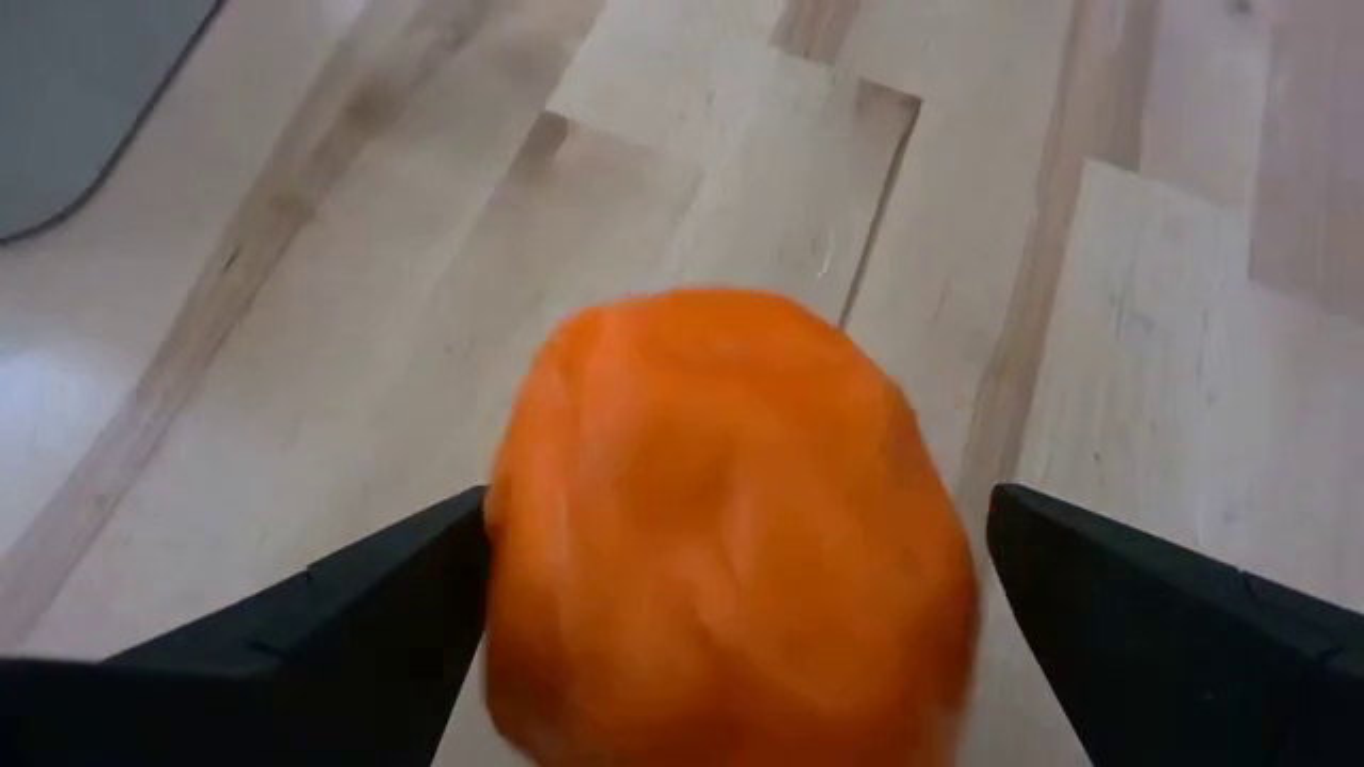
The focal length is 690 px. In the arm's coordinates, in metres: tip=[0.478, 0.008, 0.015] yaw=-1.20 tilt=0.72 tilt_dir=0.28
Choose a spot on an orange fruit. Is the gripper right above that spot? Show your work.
Orange fruit: pixel (732, 595)
Spot straight below the gripper: (751, 510)
Error right in the image ≈ -0.007 m
Error up in the image ≈ -0.016 m
Image right, in the arm's axes = (cos(yaw), sin(yaw)) = (cos(-1.20), sin(-1.20)) = (0.362, -0.932)
Image up, in the arm's axes = (-sin(yaw), cos(yaw)) = (0.932, 0.362)
Move = error right · image right + error up · image up = -0.007 · (0.362, -0.932) + (-0.016) · (0.932, 0.362) = (-0.017, 0.001) m
New position = tip + move = (0.478, 0.008) + (-0.017, 0.001) = (0.461, 0.009) m
Length of the move = √((-0.017)² + 0.001²) = 0.017 m
Lined up (within 0.02 m)? 0.017 < 0.02, so yes
